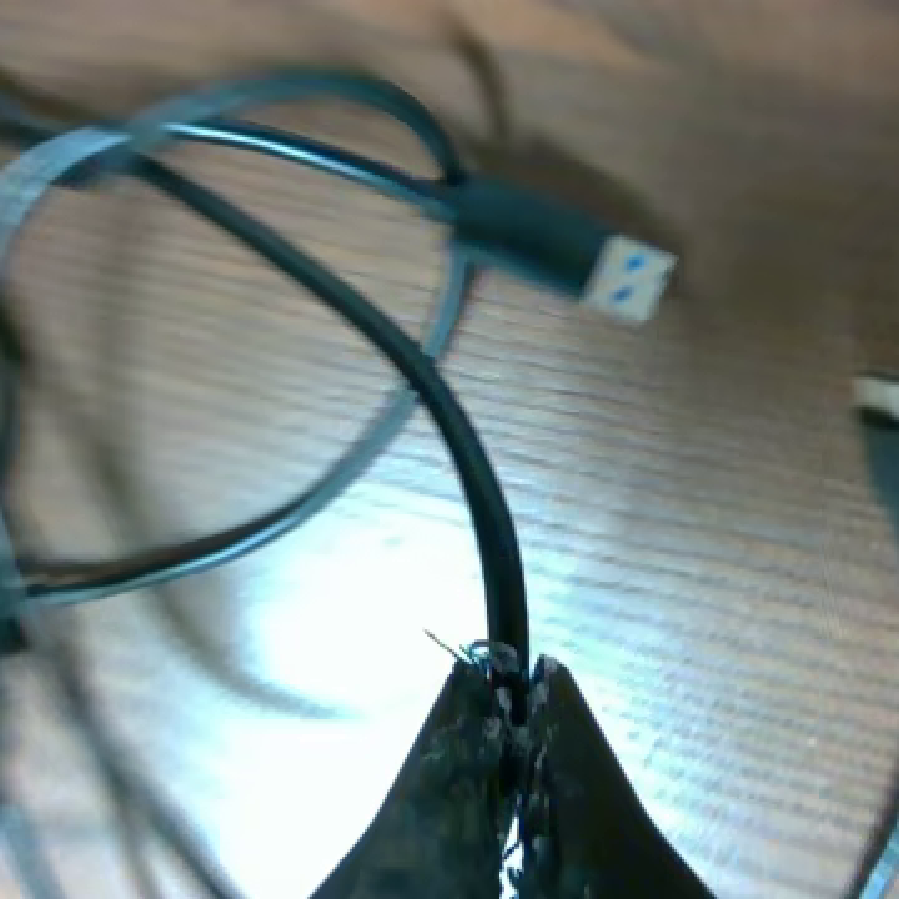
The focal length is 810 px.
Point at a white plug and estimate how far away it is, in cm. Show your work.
Position in the image: (635, 265)
Endpoints: (614, 316), (643, 244)
Apparent size = sqrt((643 - 614)**2 + (316 - 244)**2) = 78 px
Physical size ~ 1.5 cm
Distance from the camera = focal length * physical size / apparent size = 810 * 1.5 / 78 = 15.6 cm
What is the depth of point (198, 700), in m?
0.184
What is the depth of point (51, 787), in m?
0.194
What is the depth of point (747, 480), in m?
0.157
